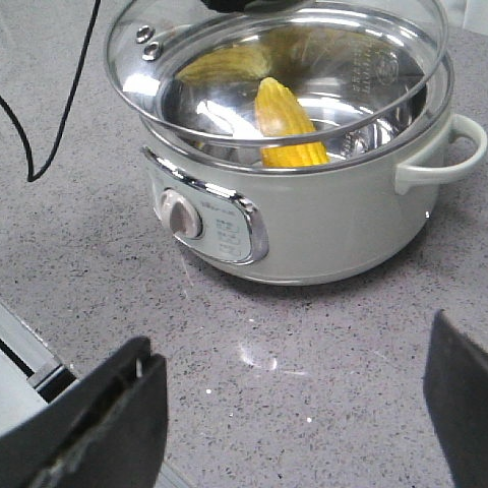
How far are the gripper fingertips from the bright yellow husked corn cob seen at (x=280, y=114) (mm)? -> About 337 mm.
